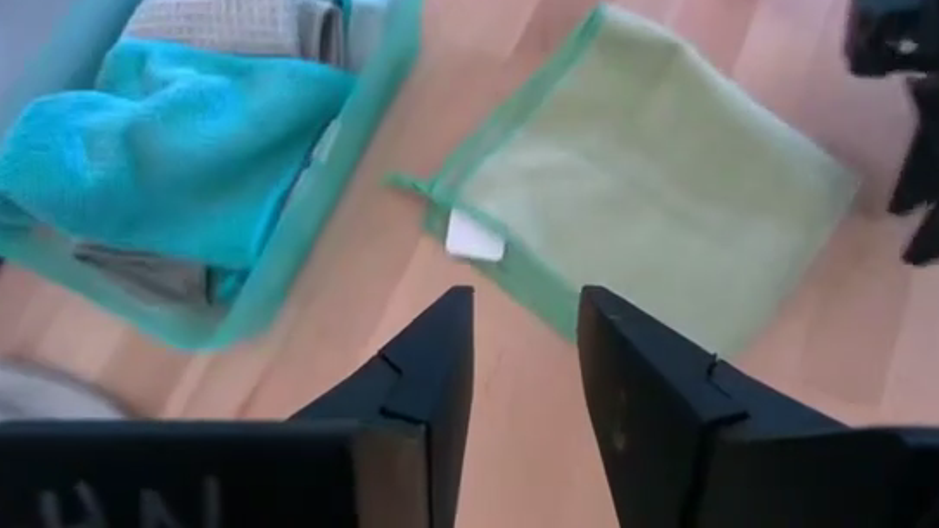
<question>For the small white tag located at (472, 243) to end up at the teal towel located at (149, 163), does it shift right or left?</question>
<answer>left</answer>
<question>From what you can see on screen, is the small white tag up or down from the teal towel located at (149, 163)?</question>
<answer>down</answer>
